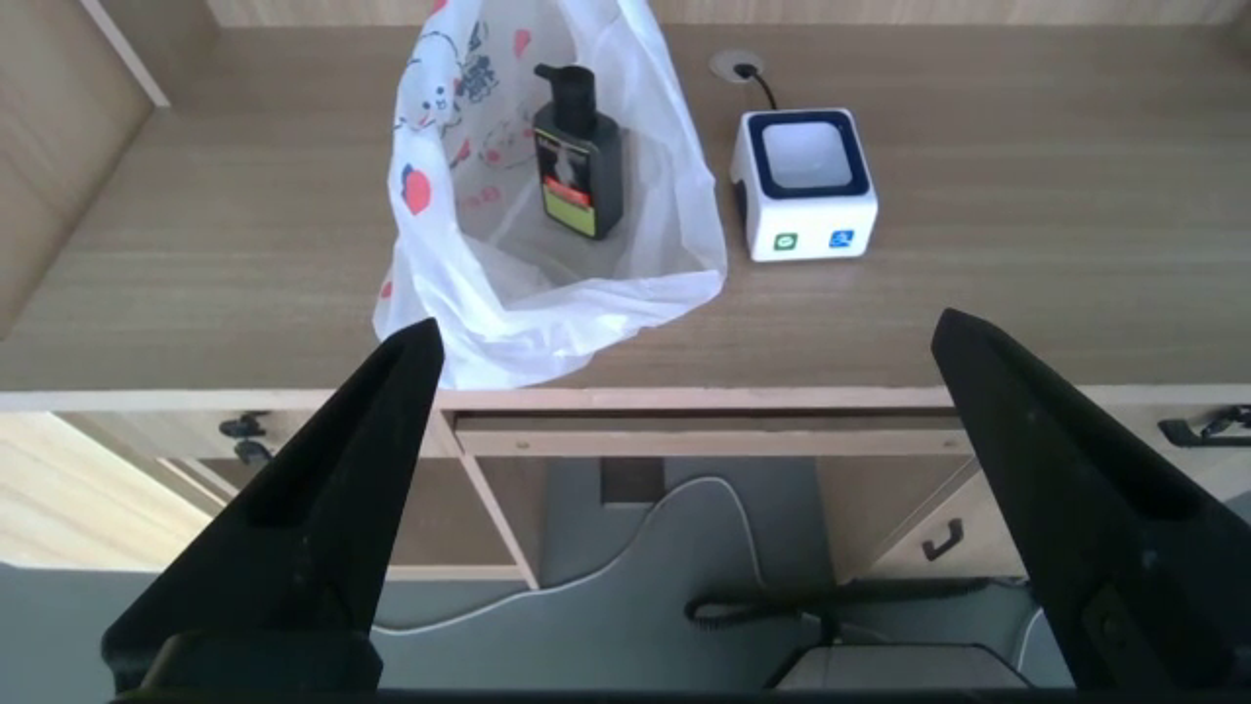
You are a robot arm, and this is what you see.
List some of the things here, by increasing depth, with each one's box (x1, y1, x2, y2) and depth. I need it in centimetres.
- white plastic bag: [373, 0, 727, 389]; 37.8 cm
- black pump bottle: [534, 65, 624, 241]; 47.2 cm

